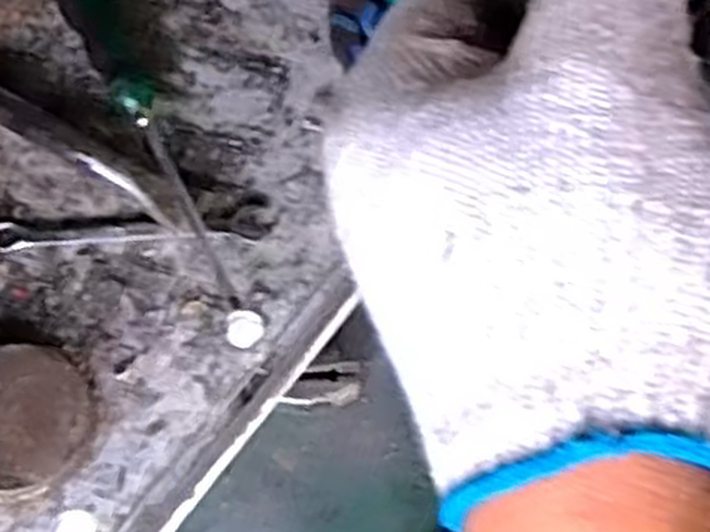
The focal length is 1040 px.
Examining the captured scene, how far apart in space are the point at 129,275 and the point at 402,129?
43.5 centimetres

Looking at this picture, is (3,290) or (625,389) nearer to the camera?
(625,389)

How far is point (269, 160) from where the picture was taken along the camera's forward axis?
650mm

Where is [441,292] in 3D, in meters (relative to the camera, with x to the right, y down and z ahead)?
(0.016, 0.005, 0.192)

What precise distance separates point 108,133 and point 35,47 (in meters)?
0.086

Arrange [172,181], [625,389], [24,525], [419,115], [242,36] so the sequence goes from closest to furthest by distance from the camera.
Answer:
1. [625,389]
2. [419,115]
3. [24,525]
4. [172,181]
5. [242,36]

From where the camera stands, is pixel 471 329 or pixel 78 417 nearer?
pixel 471 329

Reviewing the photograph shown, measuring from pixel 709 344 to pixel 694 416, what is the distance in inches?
0.50

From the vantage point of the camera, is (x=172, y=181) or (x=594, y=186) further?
(x=172, y=181)

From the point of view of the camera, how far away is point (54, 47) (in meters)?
0.673

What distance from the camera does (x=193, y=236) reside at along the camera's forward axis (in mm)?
618

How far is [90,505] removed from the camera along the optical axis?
55.4cm

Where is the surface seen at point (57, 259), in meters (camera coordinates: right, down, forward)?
(-0.177, -0.004, 0.612)

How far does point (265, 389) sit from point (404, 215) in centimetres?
49.9

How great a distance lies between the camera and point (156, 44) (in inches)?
26.69

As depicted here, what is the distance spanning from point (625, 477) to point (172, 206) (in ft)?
1.557

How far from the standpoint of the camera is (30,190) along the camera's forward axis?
0.629 m

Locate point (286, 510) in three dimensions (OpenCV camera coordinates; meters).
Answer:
(-0.071, 0.253, 1.079)

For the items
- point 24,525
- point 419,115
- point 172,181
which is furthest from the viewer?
point 172,181

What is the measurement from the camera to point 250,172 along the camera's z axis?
64.5 centimetres

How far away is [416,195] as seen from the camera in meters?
0.197

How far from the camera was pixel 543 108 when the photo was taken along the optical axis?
190 mm
